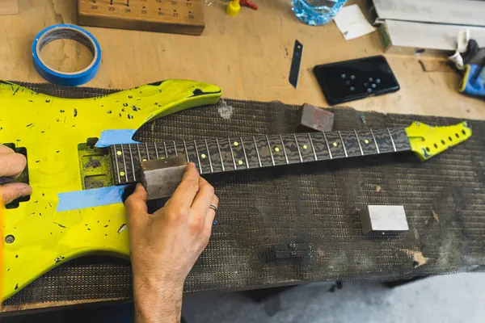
Measure how far the white paper scrap located at (352, 23) and the metal tool located at (296, 64) are from each other. A rough figure will do. Reply in plain English.

Roughly 0.2 metres.

What's the depth to the white paper scrap located at (352, 23)? A rough figure will do. Reply in plain English.

Somewhere near 1.4 metres.

Quick one: is the white paper scrap located at (352, 23) under 0.08 metres wide? (yes/no)

yes

Does the blue painter's tape strip located at (90, 198) fit in 0.041 metres of space side to side? (yes/no)

yes

